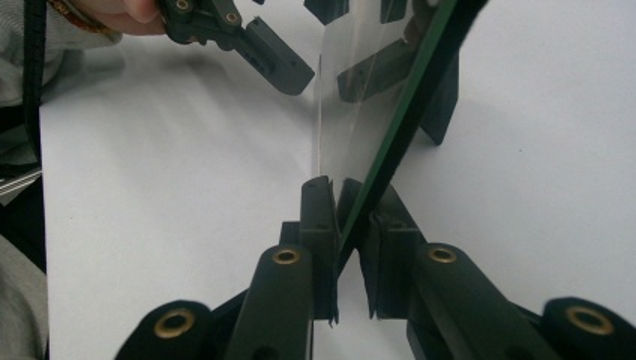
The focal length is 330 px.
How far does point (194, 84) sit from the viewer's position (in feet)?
0.84

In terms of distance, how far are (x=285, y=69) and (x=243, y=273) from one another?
118 millimetres

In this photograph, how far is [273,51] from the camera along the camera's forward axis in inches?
7.45

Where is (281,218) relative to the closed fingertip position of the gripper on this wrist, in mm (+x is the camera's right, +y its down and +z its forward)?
(-28, 14, 63)

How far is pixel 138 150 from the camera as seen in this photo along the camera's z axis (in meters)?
0.22

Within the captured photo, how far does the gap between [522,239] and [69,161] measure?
0.904 feet

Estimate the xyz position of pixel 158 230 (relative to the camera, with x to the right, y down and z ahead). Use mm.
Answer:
(-87, 28, 177)

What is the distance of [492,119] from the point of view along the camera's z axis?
20.6 cm

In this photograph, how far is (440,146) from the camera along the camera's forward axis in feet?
0.64

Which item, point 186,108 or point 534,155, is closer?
point 534,155

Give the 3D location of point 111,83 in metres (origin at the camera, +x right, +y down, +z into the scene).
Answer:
(-0.171, -0.080, 0.270)

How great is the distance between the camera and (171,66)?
0.907 feet

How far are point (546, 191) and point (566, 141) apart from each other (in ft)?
0.14

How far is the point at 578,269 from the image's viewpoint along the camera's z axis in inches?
5.73

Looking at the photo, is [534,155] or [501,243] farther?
[534,155]

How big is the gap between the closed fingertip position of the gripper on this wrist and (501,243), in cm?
9.4

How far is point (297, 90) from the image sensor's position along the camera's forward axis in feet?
0.67

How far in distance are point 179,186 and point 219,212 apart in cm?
3.5

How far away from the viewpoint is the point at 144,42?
0.30m

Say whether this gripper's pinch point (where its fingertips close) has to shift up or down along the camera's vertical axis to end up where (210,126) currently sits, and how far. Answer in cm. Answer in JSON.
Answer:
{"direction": "up", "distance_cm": 4.3}

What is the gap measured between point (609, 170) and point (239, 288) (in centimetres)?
20.5

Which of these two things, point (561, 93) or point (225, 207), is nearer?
point (225, 207)

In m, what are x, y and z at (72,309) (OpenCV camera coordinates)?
(-0.116, 0.062, 0.154)

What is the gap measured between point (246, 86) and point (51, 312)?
0.18 meters

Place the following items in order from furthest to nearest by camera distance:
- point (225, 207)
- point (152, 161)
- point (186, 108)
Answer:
1. point (186, 108)
2. point (152, 161)
3. point (225, 207)

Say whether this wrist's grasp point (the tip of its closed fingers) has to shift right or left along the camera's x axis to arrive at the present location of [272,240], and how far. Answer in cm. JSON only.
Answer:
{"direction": "left", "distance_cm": 3.2}

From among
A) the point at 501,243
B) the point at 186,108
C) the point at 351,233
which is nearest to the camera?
the point at 351,233
